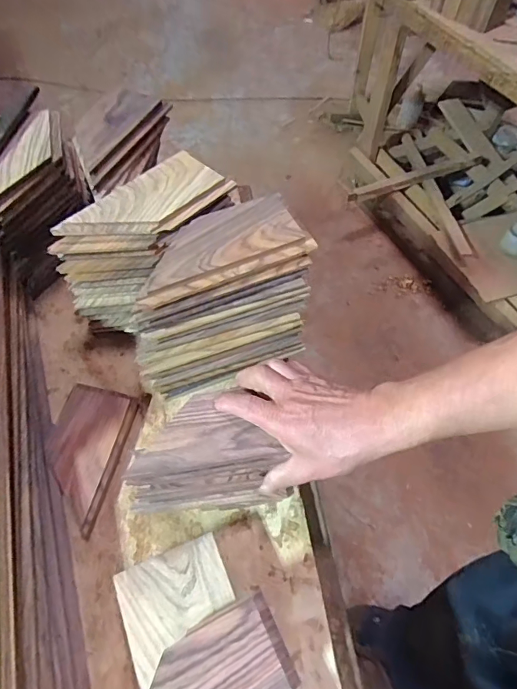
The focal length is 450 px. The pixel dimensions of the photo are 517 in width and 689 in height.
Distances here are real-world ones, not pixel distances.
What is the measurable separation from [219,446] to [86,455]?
0.621 ft

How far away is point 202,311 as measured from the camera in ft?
1.601

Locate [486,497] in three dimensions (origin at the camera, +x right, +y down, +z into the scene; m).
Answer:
(0.614, 0.414, 1.215)

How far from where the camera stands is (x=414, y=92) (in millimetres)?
2031

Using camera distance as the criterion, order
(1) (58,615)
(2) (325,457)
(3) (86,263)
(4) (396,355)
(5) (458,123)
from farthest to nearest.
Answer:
(5) (458,123) > (4) (396,355) > (3) (86,263) > (1) (58,615) > (2) (325,457)

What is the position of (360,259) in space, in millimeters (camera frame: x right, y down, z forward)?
(383, -318, 1695)

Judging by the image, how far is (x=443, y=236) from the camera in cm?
150.2

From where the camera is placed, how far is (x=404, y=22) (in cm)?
139.5

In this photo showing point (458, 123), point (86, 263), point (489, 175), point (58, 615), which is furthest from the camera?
point (458, 123)

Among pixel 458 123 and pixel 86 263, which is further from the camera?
pixel 458 123

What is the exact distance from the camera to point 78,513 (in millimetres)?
480

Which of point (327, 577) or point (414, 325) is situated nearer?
point (327, 577)

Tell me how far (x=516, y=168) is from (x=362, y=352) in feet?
3.691

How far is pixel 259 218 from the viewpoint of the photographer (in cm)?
49.5

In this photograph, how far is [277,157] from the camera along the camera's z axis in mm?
2085

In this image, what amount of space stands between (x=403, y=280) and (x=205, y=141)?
1.077 meters

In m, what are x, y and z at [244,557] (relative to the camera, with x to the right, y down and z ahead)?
(-0.015, 0.224, 0.473)

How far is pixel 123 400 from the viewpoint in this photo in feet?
1.790

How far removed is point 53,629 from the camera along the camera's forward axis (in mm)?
427

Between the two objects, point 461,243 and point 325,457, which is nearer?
point 325,457

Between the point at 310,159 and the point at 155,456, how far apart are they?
76.41 inches

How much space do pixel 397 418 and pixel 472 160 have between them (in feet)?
5.765

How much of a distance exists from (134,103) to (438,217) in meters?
1.275
